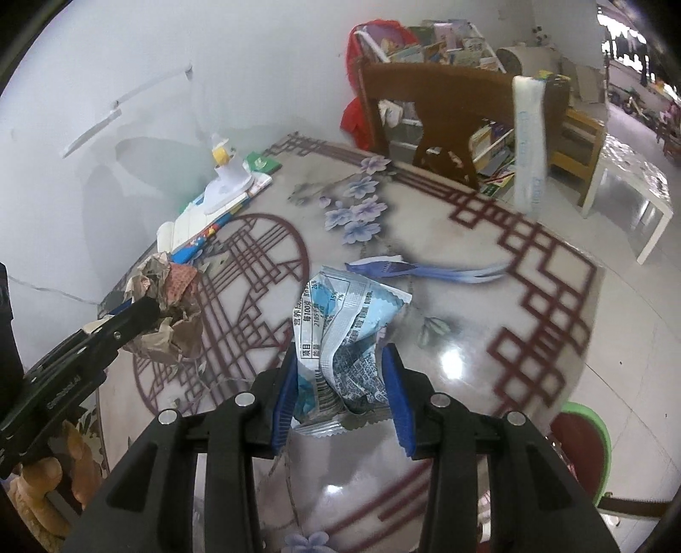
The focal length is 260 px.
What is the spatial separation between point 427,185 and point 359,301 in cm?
36.4

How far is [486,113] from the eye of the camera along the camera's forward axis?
284mm

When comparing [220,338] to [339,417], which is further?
[220,338]

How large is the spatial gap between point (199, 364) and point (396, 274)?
0.31 meters

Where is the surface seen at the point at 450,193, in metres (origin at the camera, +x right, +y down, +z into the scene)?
(0.175, -0.149, 0.373)

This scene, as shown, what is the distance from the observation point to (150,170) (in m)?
0.56

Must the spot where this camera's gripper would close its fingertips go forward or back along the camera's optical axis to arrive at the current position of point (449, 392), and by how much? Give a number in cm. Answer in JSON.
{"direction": "forward", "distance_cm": 9.9}

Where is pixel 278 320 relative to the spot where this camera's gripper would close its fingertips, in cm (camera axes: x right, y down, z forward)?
(-8.4, 0.8, 21.2)

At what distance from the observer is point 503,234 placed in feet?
0.98

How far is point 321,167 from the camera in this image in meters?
0.54

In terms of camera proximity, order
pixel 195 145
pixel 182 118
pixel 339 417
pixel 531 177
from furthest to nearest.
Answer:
pixel 195 145 → pixel 182 118 → pixel 531 177 → pixel 339 417

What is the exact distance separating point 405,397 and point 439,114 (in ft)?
1.51

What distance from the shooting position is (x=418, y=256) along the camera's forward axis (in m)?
0.33

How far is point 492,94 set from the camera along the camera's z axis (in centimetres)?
25.0

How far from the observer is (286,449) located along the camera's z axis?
0.794 feet

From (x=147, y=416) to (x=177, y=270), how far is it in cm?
35.1

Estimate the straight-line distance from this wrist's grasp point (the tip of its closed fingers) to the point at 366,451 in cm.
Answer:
15.6

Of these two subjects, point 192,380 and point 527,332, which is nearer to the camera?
point 527,332

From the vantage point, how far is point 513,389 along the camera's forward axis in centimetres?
20.5

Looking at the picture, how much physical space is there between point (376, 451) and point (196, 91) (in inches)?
34.89

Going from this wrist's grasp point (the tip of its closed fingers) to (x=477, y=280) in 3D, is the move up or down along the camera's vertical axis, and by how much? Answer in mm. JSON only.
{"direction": "up", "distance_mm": 45}

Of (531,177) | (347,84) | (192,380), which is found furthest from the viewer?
(347,84)

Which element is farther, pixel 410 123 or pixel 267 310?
pixel 410 123

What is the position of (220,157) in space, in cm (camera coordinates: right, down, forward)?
(-26.2, -28.3, 47.6)

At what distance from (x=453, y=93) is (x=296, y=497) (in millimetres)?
583

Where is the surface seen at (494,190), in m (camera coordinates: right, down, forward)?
(0.856, -0.539, 1.204)

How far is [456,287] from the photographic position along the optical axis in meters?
0.29
